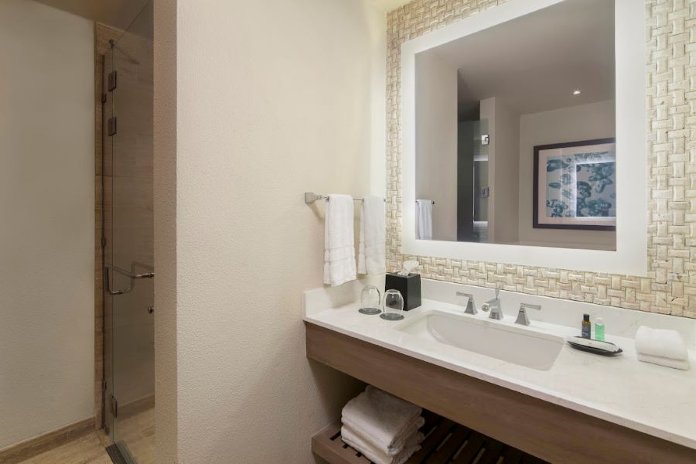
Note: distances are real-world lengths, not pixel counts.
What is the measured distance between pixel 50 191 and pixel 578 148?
96.8 inches

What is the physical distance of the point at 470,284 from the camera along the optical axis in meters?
1.52

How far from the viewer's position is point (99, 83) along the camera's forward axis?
1.90m

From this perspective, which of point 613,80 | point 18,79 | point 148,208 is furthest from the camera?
point 18,79

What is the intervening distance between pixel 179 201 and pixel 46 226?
4.17 feet

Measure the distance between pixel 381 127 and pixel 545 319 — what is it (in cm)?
116

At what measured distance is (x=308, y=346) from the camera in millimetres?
1430

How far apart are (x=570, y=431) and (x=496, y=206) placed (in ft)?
2.96

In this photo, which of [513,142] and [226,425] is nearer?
[226,425]

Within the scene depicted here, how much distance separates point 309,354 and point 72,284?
1.43 meters

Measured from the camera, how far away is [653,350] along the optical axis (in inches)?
37.8

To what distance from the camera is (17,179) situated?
1683 mm

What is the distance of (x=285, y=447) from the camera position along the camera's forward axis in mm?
1357

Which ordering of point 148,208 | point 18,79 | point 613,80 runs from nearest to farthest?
1. point 613,80
2. point 148,208
3. point 18,79

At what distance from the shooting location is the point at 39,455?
1.75 m

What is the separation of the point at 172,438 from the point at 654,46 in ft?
6.55

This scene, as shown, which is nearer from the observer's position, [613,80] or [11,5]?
[613,80]

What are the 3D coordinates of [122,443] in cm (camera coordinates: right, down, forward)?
(-114, 107, 173)

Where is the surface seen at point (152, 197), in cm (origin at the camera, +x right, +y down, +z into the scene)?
(-76, -13, 132)

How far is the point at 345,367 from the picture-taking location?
1289 millimetres

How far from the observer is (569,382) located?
87cm

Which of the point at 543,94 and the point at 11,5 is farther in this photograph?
the point at 11,5

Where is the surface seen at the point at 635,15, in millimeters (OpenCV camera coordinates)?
(949, -716, 1127)
